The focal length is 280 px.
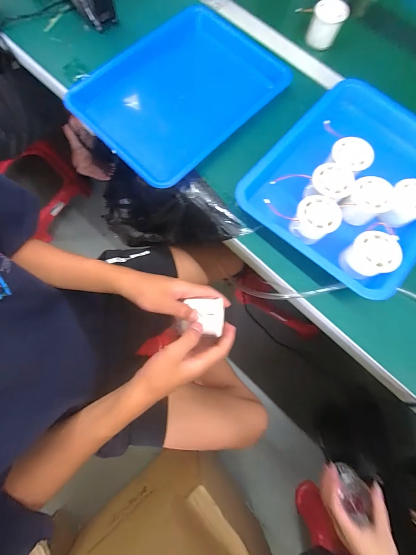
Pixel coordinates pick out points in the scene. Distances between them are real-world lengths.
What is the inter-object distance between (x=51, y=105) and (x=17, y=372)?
753mm

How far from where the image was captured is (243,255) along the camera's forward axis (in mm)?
463

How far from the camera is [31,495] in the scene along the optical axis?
0.343m

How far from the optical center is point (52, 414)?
334mm

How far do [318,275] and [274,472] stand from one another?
0.858 m

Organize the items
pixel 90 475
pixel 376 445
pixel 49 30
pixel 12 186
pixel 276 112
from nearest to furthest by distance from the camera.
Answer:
pixel 12 186 < pixel 276 112 < pixel 49 30 < pixel 376 445 < pixel 90 475

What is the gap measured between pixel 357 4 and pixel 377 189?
0.757 m

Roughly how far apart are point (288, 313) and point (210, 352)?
624 mm

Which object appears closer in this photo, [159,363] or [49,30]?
[159,363]

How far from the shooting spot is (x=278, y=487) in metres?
0.964

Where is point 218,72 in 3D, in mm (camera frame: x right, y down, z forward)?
(20, -402, 499)

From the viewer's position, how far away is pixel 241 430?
2.032 ft

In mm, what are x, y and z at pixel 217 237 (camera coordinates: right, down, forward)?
(22, -108, 683)

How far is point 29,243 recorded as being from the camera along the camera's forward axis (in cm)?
40.6

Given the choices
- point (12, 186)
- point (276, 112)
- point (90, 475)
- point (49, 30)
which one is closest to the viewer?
point (12, 186)

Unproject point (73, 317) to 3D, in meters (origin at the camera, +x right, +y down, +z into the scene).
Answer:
(-0.210, 0.058, 0.430)

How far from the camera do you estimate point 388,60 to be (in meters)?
0.785

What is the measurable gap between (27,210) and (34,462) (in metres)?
0.330

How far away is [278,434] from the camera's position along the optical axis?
102.5 cm

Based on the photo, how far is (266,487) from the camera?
3.188ft

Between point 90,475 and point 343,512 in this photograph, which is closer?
point 343,512

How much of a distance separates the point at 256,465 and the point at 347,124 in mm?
1056

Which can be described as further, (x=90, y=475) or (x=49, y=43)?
(x=90, y=475)
